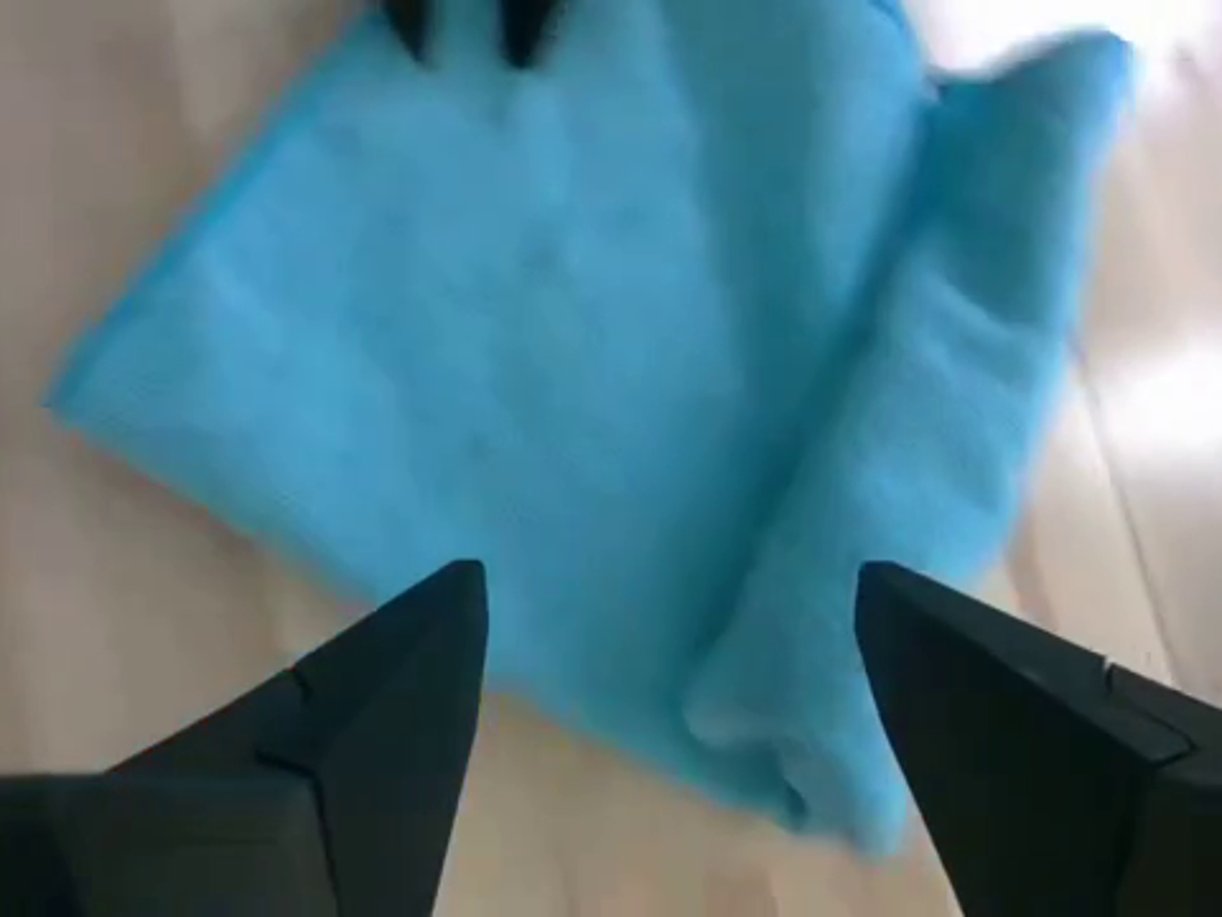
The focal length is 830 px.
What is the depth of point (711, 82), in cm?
21.2
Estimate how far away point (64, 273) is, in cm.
17.0
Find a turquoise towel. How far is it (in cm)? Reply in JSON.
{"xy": [602, 319], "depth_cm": 19.5}
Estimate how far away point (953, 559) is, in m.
0.184
